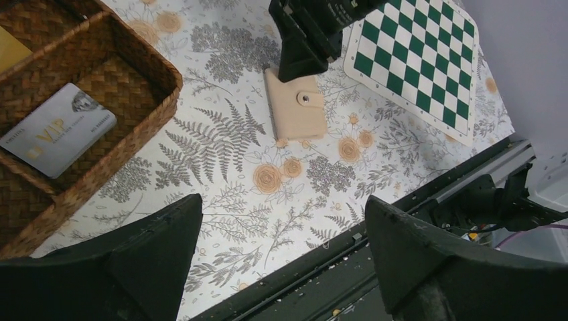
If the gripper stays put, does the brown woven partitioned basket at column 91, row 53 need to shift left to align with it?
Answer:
No.
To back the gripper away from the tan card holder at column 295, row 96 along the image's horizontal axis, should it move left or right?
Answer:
left
